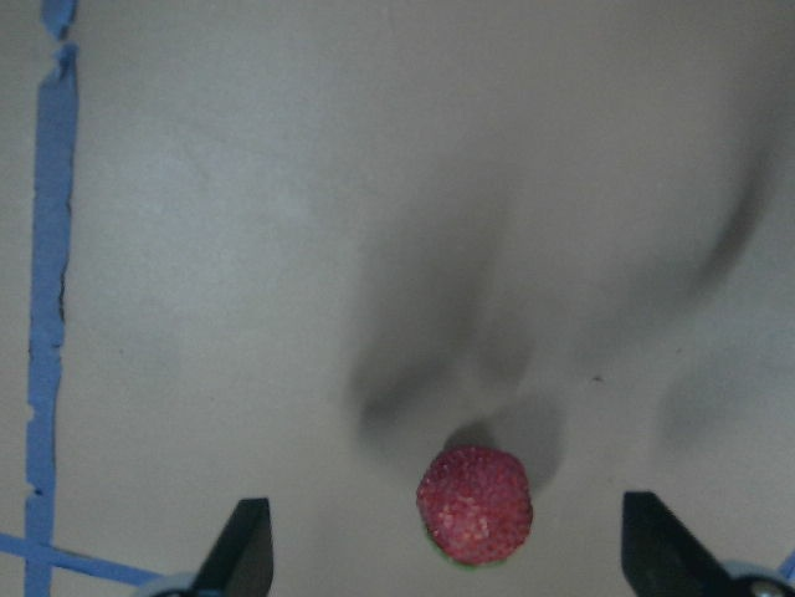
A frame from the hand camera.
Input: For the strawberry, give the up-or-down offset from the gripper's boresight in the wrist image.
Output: 0.9 cm up.
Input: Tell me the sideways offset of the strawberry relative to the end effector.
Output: 0.7 cm right.
